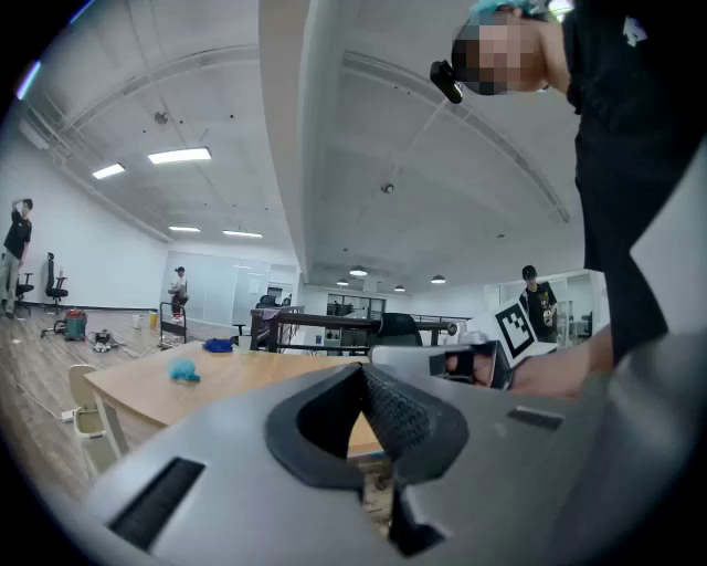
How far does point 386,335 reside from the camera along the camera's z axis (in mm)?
1088
